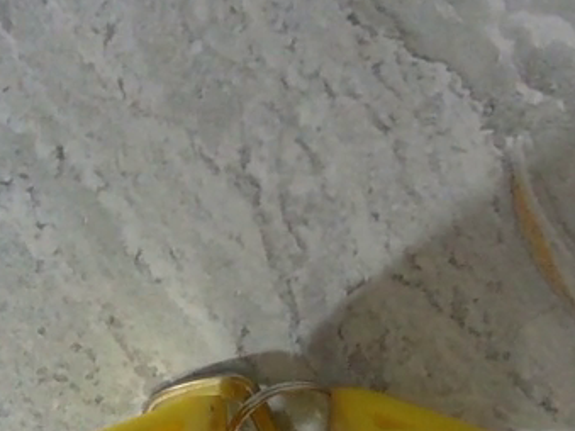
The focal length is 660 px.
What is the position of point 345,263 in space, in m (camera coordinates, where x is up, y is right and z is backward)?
(-0.007, 0.008, -0.092)

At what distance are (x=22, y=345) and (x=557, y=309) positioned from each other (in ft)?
0.252

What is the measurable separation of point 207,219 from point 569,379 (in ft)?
0.180

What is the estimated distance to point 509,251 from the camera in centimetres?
9.0

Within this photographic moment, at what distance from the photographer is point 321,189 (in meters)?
0.090

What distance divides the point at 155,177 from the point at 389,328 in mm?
39

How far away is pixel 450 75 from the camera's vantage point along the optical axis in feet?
0.277

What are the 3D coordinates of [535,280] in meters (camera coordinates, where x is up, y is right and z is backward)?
(-0.009, 0.033, -0.091)

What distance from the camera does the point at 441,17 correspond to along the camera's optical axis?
8.3cm

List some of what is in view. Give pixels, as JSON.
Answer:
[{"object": "keyring", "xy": [272, 413]}]

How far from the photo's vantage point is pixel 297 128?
0.088m

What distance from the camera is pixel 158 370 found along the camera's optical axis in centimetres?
9.9

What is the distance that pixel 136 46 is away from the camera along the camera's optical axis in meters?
0.086

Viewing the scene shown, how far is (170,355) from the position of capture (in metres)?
0.098
